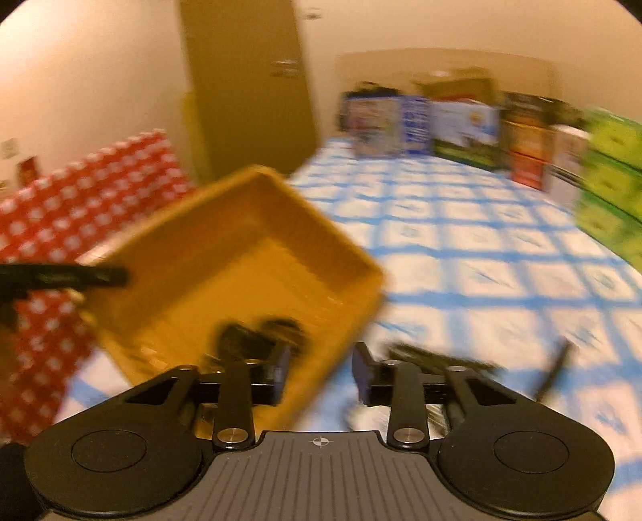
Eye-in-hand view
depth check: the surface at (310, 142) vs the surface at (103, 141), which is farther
The surface at (310, 142)
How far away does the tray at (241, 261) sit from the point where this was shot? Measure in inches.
13.5 inches
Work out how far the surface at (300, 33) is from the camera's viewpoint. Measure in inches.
56.7 inches
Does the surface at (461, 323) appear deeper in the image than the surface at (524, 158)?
No
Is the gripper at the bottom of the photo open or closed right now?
The gripper is open, with a clear gap between its two fingers.
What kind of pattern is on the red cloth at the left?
The red cloth is covered in a pattern of white dots.
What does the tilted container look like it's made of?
Yellow plastic
